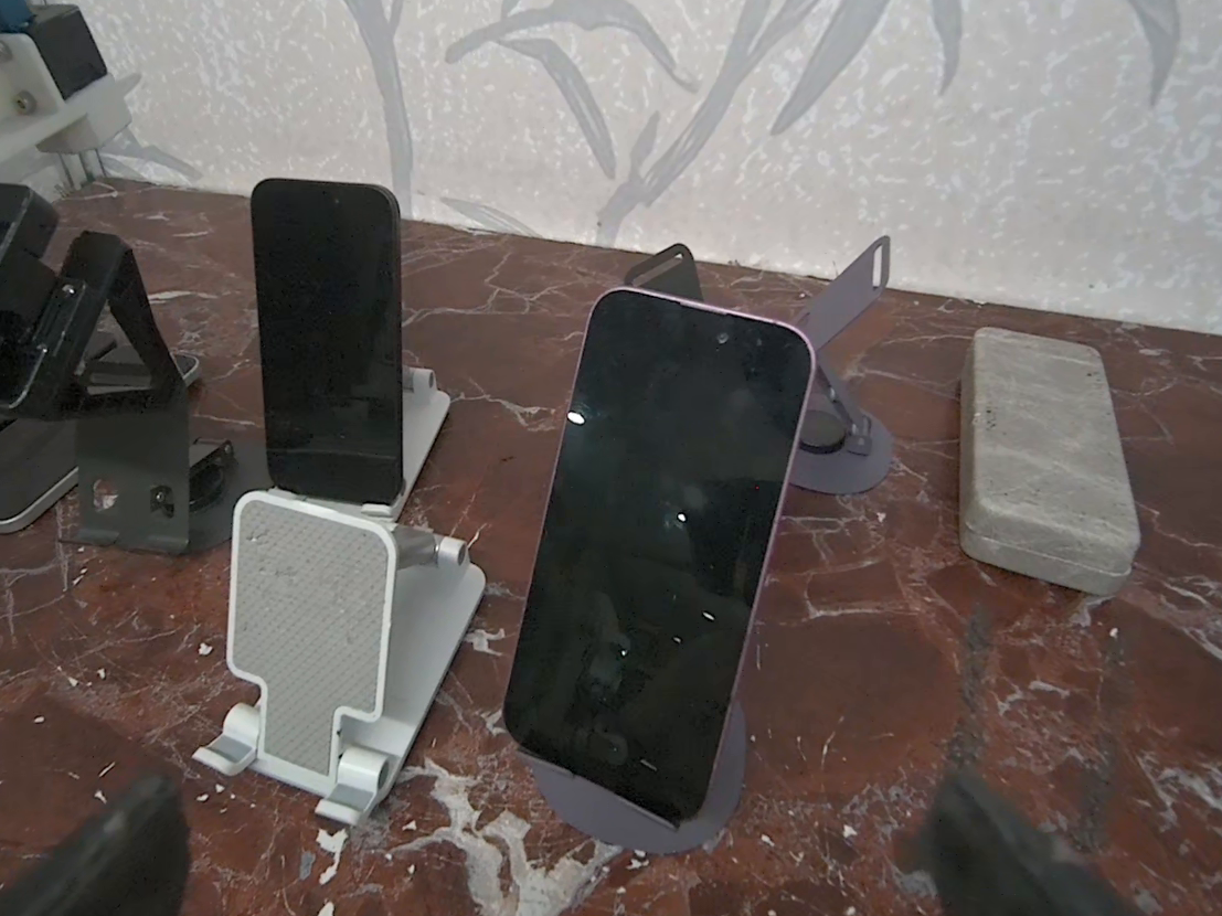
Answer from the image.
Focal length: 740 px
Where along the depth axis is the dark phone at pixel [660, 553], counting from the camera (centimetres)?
22.8cm
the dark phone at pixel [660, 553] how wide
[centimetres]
6.9cm
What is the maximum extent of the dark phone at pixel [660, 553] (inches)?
5.6in
